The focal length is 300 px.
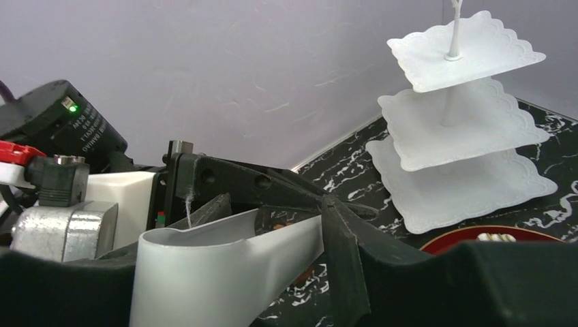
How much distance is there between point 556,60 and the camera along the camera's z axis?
565 millimetres

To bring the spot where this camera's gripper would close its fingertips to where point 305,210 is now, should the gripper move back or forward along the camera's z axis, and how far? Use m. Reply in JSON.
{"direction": "forward", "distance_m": 0.020}

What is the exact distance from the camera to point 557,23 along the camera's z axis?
535 millimetres

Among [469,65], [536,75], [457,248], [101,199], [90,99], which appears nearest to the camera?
[457,248]

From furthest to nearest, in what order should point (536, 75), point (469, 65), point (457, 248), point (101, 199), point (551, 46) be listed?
point (536, 75) → point (551, 46) → point (469, 65) → point (101, 199) → point (457, 248)

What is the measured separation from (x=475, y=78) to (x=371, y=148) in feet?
1.02

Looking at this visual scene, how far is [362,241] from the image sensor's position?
3.37 inches

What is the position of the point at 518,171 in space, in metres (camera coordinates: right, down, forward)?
(0.403, 0.008, 0.514)

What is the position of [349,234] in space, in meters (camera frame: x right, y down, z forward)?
(0.018, 0.021, 0.091)

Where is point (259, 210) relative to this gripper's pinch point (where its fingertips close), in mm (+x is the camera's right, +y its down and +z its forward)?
(-9, 6, 13)

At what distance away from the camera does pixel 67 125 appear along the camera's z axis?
160mm

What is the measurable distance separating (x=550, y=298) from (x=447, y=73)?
408 mm

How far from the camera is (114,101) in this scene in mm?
511

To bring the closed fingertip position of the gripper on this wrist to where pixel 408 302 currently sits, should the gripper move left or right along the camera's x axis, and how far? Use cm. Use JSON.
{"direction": "right", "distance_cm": 2.7}

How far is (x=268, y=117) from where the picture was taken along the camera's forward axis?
2.191 ft

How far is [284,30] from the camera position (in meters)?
0.57

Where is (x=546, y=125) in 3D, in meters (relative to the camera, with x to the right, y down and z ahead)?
(0.505, -0.080, 0.575)

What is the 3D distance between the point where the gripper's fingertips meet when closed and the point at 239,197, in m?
0.02

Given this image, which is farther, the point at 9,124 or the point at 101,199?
the point at 9,124

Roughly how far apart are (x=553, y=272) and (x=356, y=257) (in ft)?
0.14

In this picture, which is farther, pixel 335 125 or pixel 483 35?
pixel 335 125

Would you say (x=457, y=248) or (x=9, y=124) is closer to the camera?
(x=457, y=248)

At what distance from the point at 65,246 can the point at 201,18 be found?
49.0 centimetres

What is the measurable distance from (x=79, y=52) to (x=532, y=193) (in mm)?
755

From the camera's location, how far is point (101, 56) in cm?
46.7

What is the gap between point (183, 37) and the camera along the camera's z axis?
0.50m

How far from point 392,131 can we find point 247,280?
1.528ft
